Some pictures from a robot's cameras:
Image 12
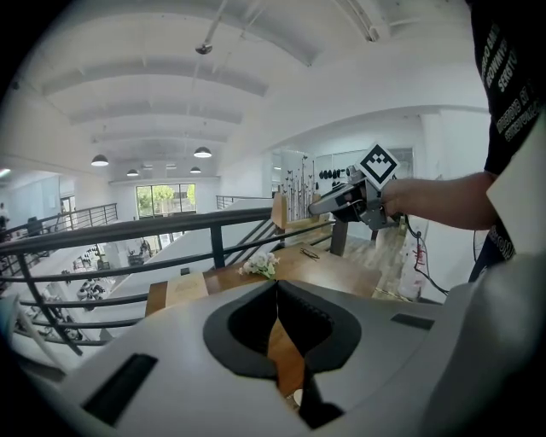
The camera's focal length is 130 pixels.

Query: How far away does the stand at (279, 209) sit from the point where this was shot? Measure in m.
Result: About 0.24 meters.
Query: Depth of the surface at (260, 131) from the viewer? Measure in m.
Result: Maybe 2.92 meters.
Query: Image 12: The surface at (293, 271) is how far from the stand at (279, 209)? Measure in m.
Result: It comes to 0.48 meters.
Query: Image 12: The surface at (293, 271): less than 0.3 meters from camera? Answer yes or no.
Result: no
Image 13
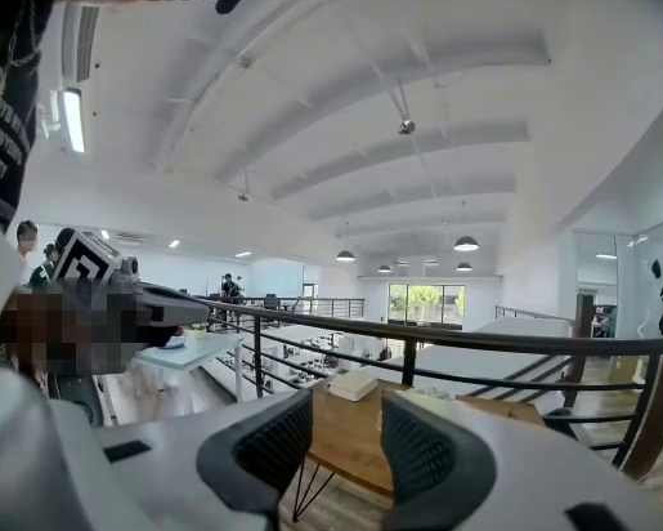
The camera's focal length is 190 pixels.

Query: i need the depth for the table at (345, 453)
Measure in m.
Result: It's about 0.39 meters away.
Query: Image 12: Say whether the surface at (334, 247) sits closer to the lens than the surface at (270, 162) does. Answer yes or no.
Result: yes
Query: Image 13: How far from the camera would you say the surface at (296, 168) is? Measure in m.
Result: Approximately 3.93 meters.
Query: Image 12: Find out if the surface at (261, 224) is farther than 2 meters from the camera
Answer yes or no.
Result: yes
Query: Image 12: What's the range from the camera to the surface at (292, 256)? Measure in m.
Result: Looks like 0.77 meters.
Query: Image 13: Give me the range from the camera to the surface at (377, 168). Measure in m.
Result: Around 3.70 meters.
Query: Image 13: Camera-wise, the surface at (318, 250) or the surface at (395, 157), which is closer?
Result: Closer: the surface at (395, 157)
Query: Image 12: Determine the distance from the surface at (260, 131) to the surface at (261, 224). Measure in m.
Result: Around 2.37 meters.
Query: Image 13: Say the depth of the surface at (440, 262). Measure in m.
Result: Approximately 5.83 meters.
